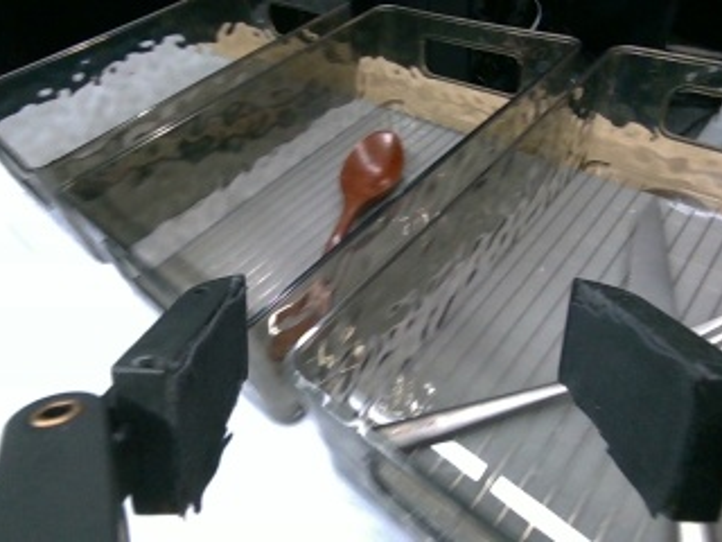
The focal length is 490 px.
How far off is the point at (323,299) from the metal fork at (488,409)? Report lengths in cm. Tell me briefly.
Answer: Looks like 8.7 centimetres.
The red-brown spoon at (364,179) — depth? Report lengths in cm. Tell me briefly.
Answer: Its depth is about 31.4 centimetres.
Which one is farther, camera-wise: the metal fork at (488,409) or the point at (531,95)? Tell me briefly.
Answer: The point at (531,95) sits farther back.
Checking: how far is the point at (571,89) from my camera right now? Report lengths in cm. Tell me briefly.
Answer: The point at (571,89) sits about 25.5 centimetres away.
Tell me the distance between the camera and the point at (423,461). Report lengths in cm. Tell me briefly.
Answer: 20.5 centimetres, roughly.
I'd like the distance from the camera to the point at (323,299). Report lengths in cm. Tell me briefly.
Answer: Estimated at 19.5 centimetres.
How much farther from the camera is the point at (438,242) than the point at (610,409)? Report lengths in cm. Tell me briefly.
Answer: Approximately 12.4 centimetres.
